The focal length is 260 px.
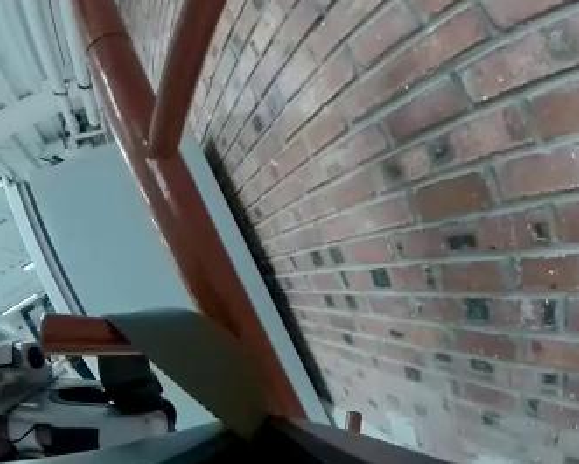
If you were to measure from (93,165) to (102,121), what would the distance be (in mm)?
1810

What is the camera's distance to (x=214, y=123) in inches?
31.42

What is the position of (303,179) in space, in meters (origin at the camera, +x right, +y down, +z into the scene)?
(0.030, -0.113, 0.578)

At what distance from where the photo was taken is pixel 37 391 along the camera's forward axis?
11.9cm

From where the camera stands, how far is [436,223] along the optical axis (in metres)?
0.367

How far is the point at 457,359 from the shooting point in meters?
0.393

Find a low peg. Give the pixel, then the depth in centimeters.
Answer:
(63, 333), 9.2 centimeters

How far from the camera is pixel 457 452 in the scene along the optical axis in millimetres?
425

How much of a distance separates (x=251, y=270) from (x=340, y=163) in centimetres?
44.1

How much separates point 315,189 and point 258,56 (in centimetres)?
30.6

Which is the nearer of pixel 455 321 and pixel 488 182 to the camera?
pixel 488 182

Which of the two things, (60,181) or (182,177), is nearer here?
(182,177)

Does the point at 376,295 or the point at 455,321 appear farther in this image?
the point at 376,295

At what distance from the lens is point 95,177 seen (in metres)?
0.609

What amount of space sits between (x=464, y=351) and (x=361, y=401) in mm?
486

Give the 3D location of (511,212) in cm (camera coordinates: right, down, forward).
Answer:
(26.7, -3.6, 27.6)

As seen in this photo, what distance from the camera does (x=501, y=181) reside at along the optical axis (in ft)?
0.909

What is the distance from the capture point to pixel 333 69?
16.15 inches
